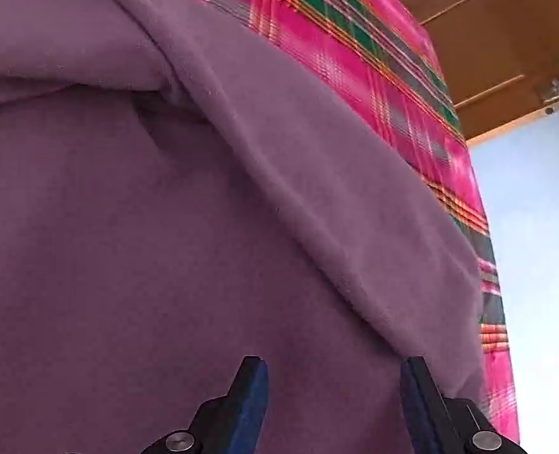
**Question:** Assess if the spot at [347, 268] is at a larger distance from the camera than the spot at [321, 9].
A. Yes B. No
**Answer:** B. No

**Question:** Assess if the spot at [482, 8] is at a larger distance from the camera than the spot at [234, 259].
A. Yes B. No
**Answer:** A. Yes

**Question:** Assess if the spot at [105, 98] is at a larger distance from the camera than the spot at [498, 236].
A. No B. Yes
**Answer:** A. No

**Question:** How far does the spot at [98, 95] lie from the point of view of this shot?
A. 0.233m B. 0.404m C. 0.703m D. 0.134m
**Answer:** D. 0.134m

